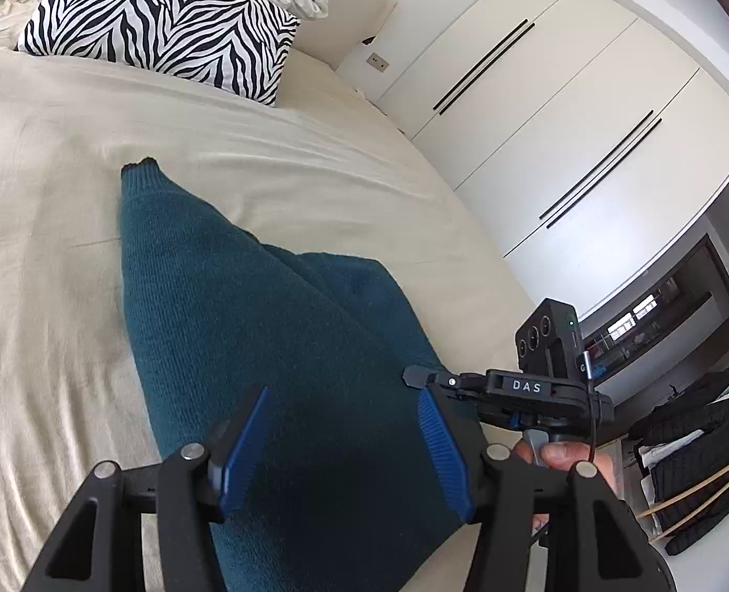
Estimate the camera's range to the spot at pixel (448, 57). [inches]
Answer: The camera is 66.2 in from the spot at pixel (448, 57).
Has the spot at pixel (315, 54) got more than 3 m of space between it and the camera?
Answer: no
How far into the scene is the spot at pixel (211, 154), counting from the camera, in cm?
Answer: That's 30.8 cm.
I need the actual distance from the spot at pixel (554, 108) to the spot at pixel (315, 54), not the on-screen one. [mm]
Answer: About 1359 mm apart.
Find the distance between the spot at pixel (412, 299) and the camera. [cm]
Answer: Somewhere near 39.8 cm.
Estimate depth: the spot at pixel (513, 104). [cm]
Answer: Depth: 146.5 cm.
